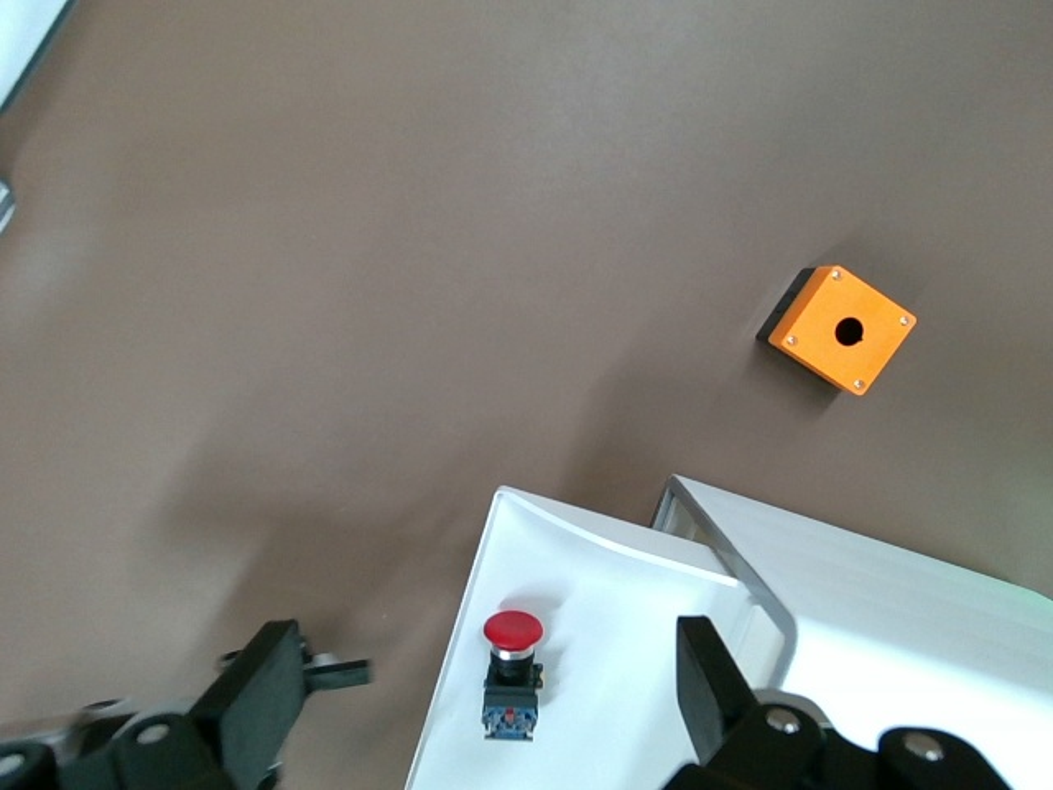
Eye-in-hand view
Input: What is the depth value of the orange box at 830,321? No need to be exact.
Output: 19 in
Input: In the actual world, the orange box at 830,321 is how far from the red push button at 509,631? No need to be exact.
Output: 13 in
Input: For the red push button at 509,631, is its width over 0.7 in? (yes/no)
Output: yes
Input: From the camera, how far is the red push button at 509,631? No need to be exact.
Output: 16 in
